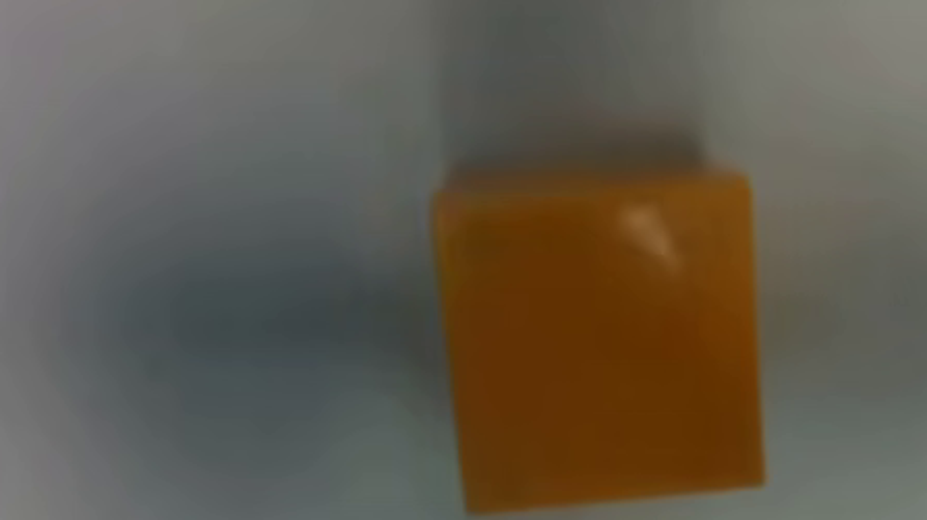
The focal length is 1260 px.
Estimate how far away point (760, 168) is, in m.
0.20
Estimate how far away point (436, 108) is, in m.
0.20
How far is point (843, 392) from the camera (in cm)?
21.2
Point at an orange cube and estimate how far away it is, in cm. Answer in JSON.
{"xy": [598, 295], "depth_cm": 17.2}
